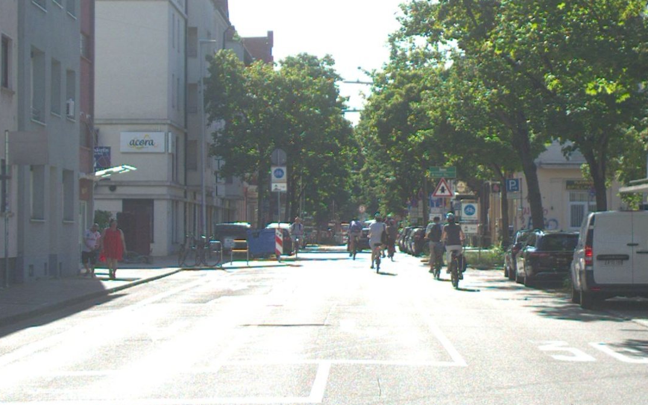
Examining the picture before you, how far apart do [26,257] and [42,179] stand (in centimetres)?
337

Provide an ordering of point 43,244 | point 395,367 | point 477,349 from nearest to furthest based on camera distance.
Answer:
point 395,367, point 477,349, point 43,244

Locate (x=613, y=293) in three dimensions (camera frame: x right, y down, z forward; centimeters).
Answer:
(558, 175, 3980)

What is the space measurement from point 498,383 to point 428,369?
5.57 feet

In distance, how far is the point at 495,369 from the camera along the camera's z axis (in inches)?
887

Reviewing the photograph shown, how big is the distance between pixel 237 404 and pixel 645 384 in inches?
204

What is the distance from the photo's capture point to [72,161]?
5471 cm

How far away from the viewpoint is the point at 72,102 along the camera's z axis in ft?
183

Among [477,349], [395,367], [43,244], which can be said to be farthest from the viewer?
[43,244]

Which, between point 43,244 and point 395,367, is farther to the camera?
point 43,244

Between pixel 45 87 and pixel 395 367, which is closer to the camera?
pixel 395 367

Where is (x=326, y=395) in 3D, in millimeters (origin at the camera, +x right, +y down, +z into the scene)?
(24, 1759, 18899)

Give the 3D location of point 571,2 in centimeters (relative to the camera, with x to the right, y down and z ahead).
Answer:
(413, -332, 3450)

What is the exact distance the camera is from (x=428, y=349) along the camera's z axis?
1023 inches

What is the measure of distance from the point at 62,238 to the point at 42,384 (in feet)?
105

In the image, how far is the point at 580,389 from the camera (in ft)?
66.4

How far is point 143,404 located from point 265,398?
1149 millimetres

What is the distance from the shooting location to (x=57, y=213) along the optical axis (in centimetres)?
5282

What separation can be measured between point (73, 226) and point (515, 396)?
36.9 m

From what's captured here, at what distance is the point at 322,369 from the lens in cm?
2203

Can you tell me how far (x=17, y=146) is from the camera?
4679 cm

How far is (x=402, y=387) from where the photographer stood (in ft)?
66.1
